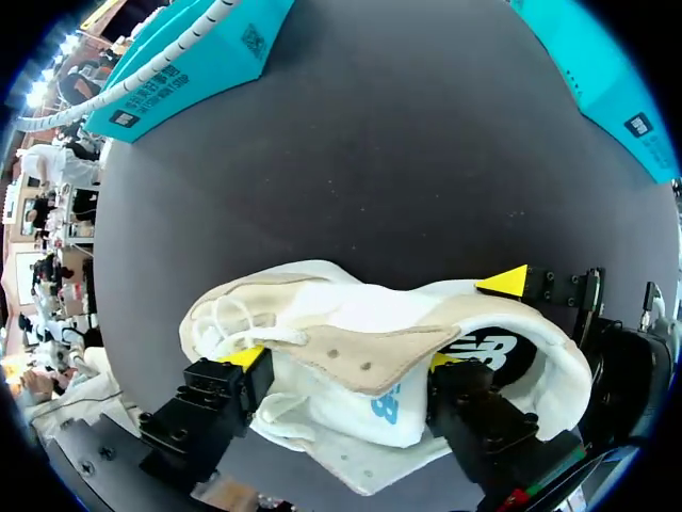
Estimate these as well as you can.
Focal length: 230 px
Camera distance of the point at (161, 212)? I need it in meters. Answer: 0.231 m.
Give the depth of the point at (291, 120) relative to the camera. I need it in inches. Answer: 7.2 in.
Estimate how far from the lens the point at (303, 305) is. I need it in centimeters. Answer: 12.6 cm.
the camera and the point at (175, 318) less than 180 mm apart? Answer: No.
